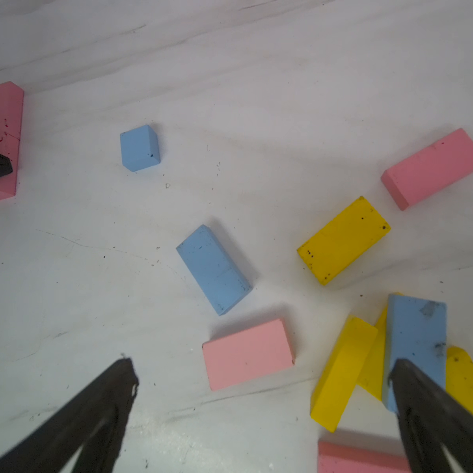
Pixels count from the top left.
In this picture, the blue block located at x=417, y=332 is left of the gripper or right? -> right
Along the approach direction, how far must the gripper still advance to reach the blue block located at x=417, y=332? No need to be exact. Spell it out. -> five centimetres
